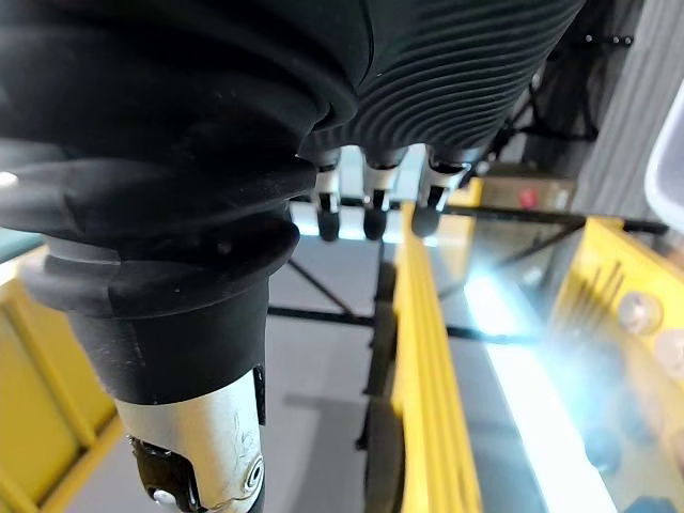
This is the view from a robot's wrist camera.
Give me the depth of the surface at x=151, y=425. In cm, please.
7.4 centimeters
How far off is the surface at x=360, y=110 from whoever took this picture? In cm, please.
8.8 centimeters
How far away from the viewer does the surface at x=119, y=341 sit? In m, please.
0.064 meters
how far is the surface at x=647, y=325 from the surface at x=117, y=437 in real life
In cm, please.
127.8 centimeters
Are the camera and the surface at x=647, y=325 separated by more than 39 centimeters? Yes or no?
Yes
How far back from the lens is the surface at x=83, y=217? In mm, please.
47 millimeters
